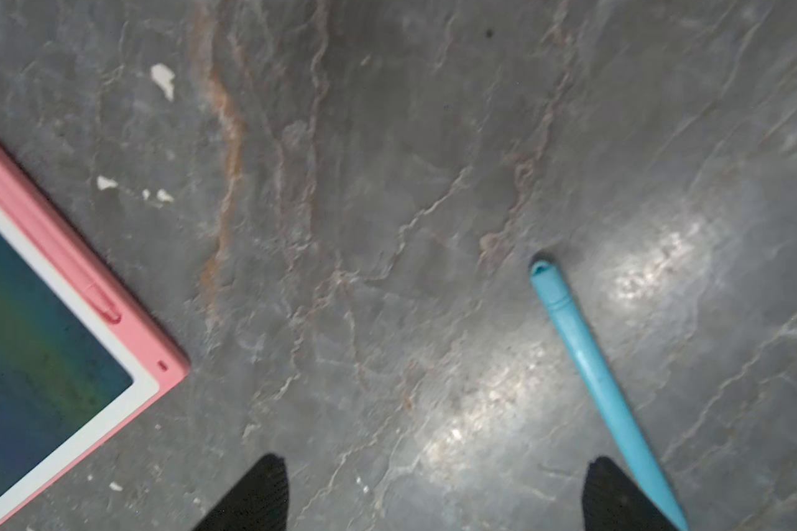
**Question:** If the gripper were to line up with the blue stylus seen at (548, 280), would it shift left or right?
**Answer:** Hmm, right.

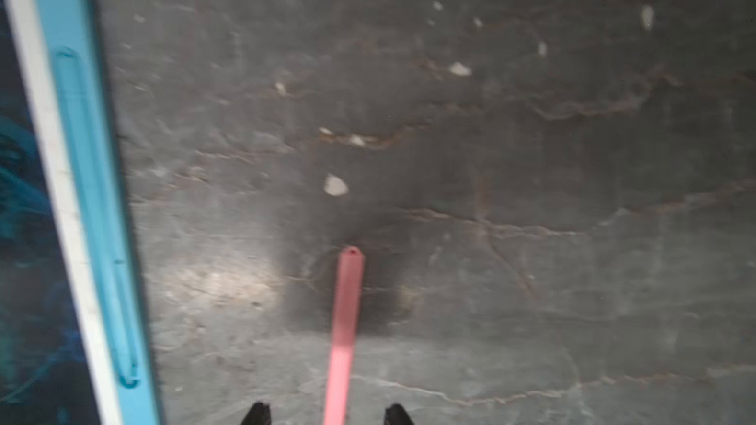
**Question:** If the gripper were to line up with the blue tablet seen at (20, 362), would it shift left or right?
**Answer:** Hmm, left.

